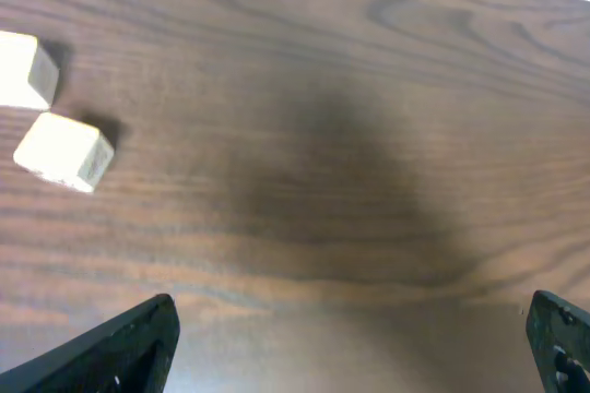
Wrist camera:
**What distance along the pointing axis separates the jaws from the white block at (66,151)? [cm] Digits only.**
11.3

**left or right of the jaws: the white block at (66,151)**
left

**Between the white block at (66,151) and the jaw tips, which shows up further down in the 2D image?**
the jaw tips

